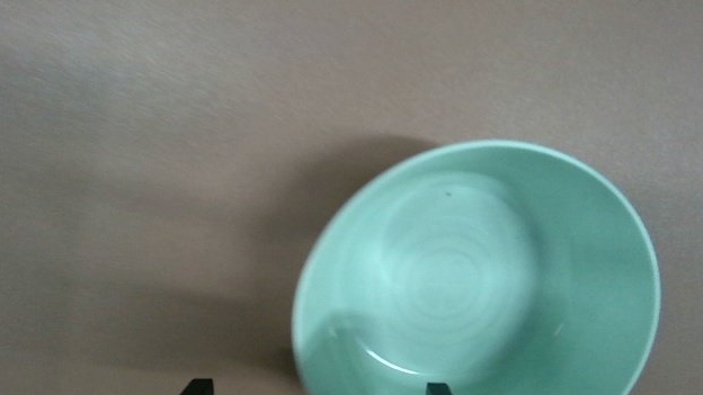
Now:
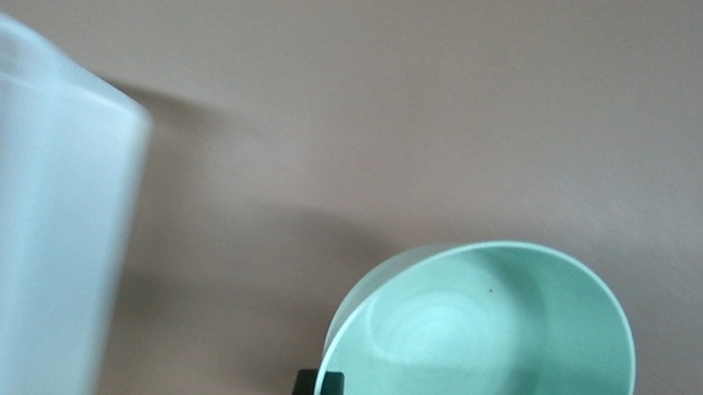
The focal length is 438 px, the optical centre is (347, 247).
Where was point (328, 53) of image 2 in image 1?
out of view
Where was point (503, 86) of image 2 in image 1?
out of view
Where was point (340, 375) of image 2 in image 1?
on the gripper
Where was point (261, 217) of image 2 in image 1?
out of view
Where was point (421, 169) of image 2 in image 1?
out of view
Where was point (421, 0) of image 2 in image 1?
out of view
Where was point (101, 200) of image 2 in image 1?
out of view
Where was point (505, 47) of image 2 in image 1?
out of view
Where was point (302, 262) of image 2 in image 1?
out of view
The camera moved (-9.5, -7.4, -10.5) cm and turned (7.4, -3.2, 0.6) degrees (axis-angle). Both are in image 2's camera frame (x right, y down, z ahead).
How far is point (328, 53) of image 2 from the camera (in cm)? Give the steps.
Same point in image 1: out of view, so can't triangulate
Depth ≈ 25.6 cm
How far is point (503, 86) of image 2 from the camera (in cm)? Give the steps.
Same point in image 1: out of view, so can't triangulate
Depth ≈ 25.8 cm
